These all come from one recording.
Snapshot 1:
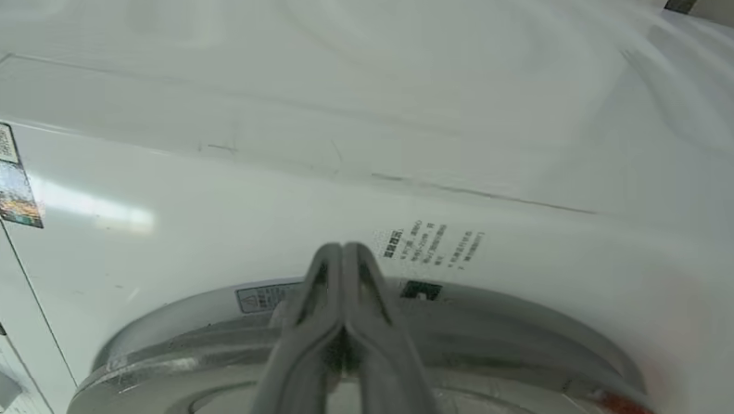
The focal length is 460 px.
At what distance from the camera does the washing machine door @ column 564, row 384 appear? about 25.4 centimetres
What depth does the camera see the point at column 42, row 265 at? about 25.4 centimetres
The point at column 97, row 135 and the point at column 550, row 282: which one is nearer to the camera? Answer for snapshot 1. the point at column 97, row 135
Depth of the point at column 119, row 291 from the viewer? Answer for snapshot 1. about 26.5 centimetres
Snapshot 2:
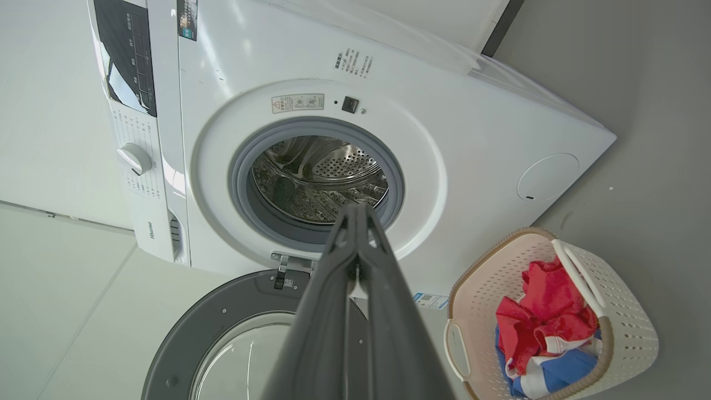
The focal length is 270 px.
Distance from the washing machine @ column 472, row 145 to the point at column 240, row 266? about 57.8 centimetres
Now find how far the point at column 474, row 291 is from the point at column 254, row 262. about 50.8 centimetres
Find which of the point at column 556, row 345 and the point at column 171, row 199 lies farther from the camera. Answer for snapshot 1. the point at column 556, row 345
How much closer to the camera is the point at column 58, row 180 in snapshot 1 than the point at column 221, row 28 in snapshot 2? 12.6 centimetres
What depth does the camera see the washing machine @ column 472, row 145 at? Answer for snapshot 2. about 45.4 centimetres
